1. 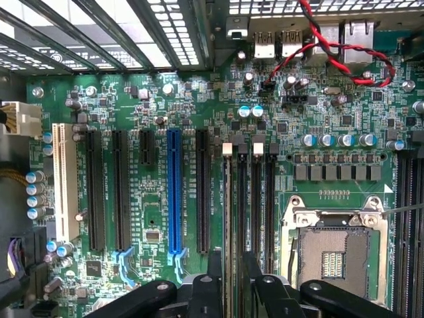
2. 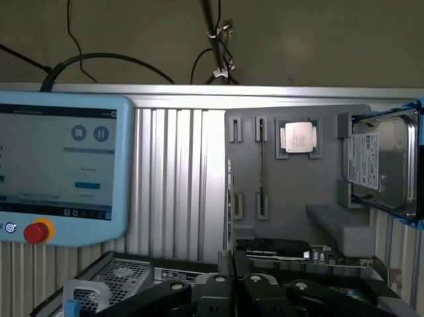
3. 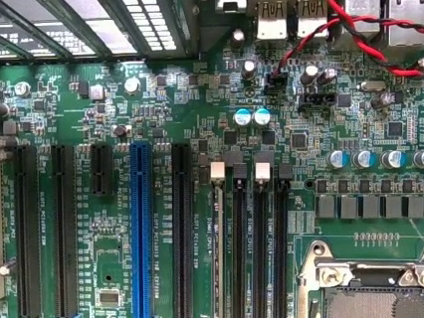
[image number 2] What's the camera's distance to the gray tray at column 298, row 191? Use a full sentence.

The camera depth at the gray tray at column 298, row 191 is 15.2 in.

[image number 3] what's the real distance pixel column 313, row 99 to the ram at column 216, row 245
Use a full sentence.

From pixel column 313, row 99 to the ram at column 216, row 245 it is 3.3 in.

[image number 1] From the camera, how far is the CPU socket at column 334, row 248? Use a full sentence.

The z-distance from the camera to the CPU socket at column 334, row 248 is 7.4 in.

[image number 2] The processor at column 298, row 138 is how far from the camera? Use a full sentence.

The estimated depth of the processor at column 298, row 138 from the camera is 14.5 in.

